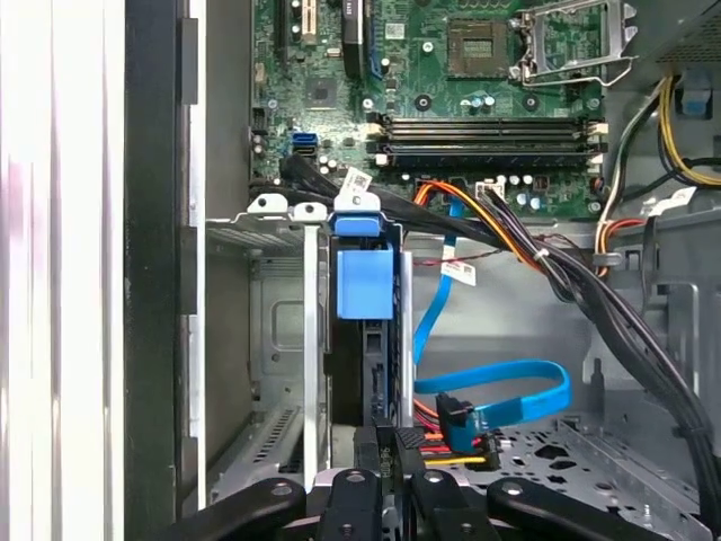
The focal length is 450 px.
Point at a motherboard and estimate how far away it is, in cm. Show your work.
Pixel: (401, 90)
Edges: (254, 106), (602, 109)
Size in pixels = sqrt((602 - 254)**2 + (109 - 106)**2) = 348 px
Real size ~ 24.3 cm
Depth = focal length * real size / size in pixels = 450 * 24.3 / 348 = 31.4 cm
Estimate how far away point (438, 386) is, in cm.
21.3
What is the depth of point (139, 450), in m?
0.155
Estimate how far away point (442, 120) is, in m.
0.304
